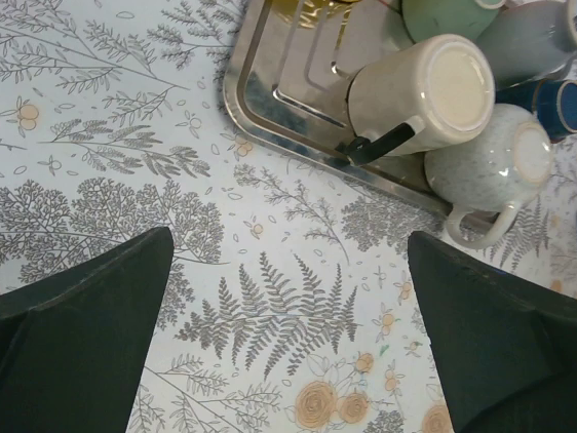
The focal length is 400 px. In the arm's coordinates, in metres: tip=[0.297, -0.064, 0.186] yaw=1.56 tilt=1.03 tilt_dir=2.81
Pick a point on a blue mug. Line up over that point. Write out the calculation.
Blue mug: at (560, 104)
Spot straight below the gripper: (186, 229)
Gap right in the image ≈ 0.311 m
Gap up in the image ≈ 0.112 m
Image right, in the arm's axes = (cos(yaw), sin(yaw)) = (cos(1.56), sin(1.56)) = (0.011, 1.000)
Image up, in the arm's axes = (-sin(yaw), cos(yaw)) = (-1.000, 0.011)
Move = gap right * image right + gap up * image up = 0.311 * (0.011, 1.000) + 0.112 * (-1.000, 0.011) = (-0.109, 0.312) m
New position = tip + move = (0.297, -0.064) + (-0.109, 0.312) = (0.188, 0.248) m
Distance to move = sqrt((-0.109)^2 + 0.312^2) = 0.330 m
Lined up to begin with (within 0.02 m)? 0.330 >= 0.02, so no
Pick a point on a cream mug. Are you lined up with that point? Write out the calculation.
Cream mug: at (496, 171)
Spot straight below the gripper: (186, 229)
Gap right in the image ≈ 0.228 m
Gap up in the image ≈ 0.046 m
Image right, in the arm's axes = (cos(yaw), sin(yaw)) = (cos(1.56), sin(1.56)) = (0.011, 1.000)
Image up, in the arm's axes = (-sin(yaw), cos(yaw)) = (-1.000, 0.011)
Move = gap right * image right + gap up * image up = 0.228 * (0.011, 1.000) + 0.046 * (-1.000, 0.011) = (-0.043, 0.229) m
New position = tip + move = (0.297, -0.064) + (-0.043, 0.229) = (0.254, 0.165) m
Distance to move = sqrt((-0.043)^2 + 0.229^2) = 0.233 m
Lined up (within 0.02 m)? 0.233 >= 0.02, so no
